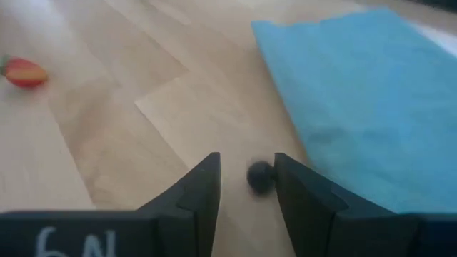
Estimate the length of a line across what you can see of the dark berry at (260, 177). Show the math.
Actual size ~ 1.6 cm
Opposite edges: (260, 160), (260, 195)
Size in pixels = 195 - 160 = 35 px
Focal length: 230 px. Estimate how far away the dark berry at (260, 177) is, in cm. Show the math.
Depth = focal length * actual size / size in pixels = 230 * 1.6 / 35 = 10.5 cm
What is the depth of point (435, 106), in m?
0.119
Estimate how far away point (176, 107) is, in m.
0.151
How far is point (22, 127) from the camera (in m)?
0.153
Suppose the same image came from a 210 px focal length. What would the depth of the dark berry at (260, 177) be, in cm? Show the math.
Depth = focal length * actual size / size in pixels = 210 * 1.6 / 35 = 9.6 cm
